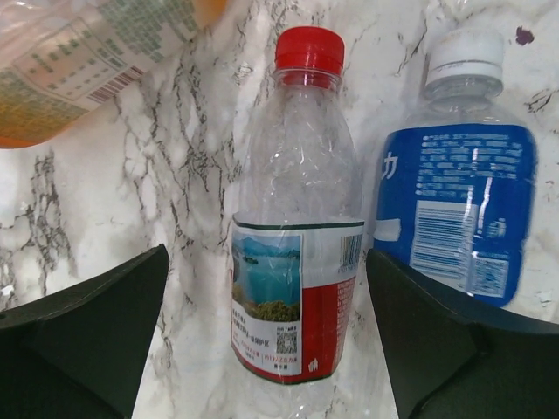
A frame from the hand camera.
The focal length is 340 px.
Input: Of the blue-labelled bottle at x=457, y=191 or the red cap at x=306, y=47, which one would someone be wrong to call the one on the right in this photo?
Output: the red cap
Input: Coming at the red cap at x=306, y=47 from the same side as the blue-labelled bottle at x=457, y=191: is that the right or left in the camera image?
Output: right
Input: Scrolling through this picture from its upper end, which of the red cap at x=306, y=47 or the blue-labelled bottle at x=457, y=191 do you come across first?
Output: the red cap
